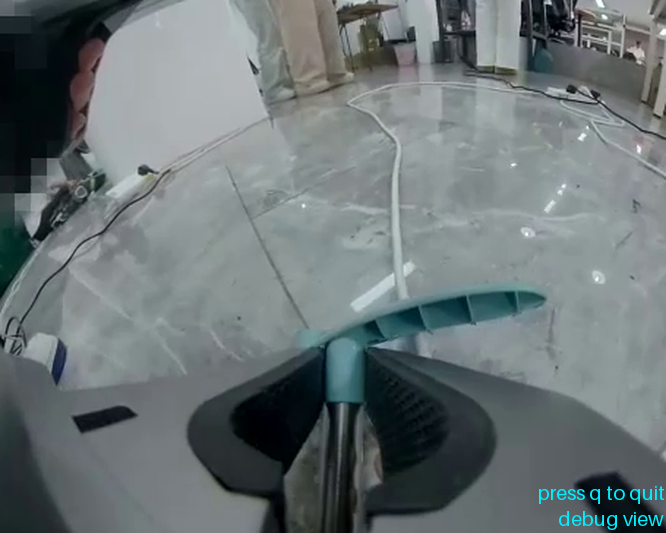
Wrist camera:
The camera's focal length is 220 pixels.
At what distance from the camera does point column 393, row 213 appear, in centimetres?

~20.9 centimeters

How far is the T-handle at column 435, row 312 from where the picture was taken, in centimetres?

~9.7 centimeters

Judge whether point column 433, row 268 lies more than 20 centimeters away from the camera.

no

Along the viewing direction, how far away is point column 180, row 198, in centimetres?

~40.8 centimeters

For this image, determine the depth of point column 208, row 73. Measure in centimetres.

~61.1 centimeters

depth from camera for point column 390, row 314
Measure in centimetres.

~9.8 centimeters

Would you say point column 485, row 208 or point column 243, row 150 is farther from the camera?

point column 243, row 150

